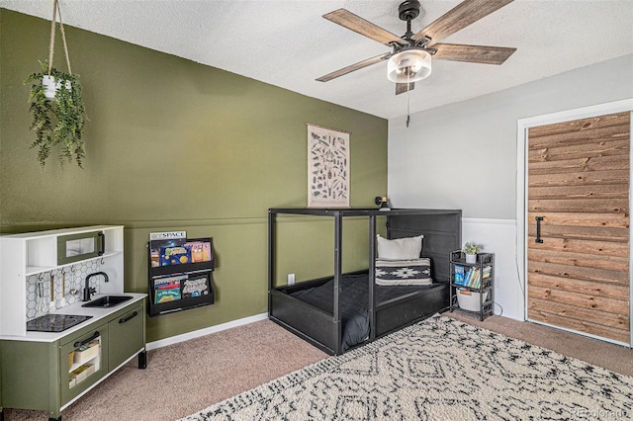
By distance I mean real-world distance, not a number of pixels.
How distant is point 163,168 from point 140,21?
1.04m

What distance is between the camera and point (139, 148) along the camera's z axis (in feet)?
7.92

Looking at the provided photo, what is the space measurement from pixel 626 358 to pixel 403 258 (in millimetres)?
1862

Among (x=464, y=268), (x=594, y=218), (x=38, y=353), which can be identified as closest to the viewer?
(x=38, y=353)

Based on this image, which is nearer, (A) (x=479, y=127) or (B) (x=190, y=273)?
(B) (x=190, y=273)

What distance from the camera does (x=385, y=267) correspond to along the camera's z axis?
328cm

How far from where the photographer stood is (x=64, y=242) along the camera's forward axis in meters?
1.76

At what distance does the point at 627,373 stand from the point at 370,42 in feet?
9.74

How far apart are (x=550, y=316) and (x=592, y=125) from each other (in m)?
1.79

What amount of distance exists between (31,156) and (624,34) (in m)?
4.17

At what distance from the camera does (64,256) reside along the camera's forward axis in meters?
1.75

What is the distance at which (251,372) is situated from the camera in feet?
7.04

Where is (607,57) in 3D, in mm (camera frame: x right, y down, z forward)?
(2411, -1265, 2541)

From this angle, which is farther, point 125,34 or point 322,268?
point 322,268

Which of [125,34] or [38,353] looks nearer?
[38,353]

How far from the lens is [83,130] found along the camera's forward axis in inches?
86.0

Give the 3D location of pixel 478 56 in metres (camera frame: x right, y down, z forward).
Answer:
(1.02, -0.97, 1.93)

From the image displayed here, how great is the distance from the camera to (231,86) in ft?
9.42

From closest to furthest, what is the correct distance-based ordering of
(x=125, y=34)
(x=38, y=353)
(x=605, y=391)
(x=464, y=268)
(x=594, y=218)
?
(x=38, y=353) < (x=605, y=391) < (x=125, y=34) < (x=594, y=218) < (x=464, y=268)

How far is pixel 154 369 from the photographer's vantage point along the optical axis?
2172 millimetres

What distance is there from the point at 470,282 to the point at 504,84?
2020mm

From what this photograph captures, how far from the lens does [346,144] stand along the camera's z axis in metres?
3.85

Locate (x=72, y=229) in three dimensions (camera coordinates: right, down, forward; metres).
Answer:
(-1.53, 0.12, 1.92)
